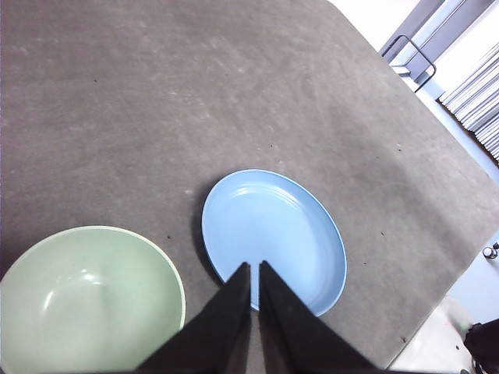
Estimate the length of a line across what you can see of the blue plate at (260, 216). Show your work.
True size ≈ 19.9 cm
Edge pixels: (213, 188), (337, 299)
Size in pixels = √((337 − 213)² + (299 − 188)²) = 166 px
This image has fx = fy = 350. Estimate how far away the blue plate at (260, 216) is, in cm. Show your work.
Distance = focal length × true size / size in pixels = 350 × 19.9 / 166 = 42.0 cm
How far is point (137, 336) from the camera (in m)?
0.322
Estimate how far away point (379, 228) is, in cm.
57.6
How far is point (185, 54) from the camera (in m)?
0.600
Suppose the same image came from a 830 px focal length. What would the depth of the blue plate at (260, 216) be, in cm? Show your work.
Distance = focal length × true size / size in pixels = 830 × 19.9 / 166 = 99.5 cm
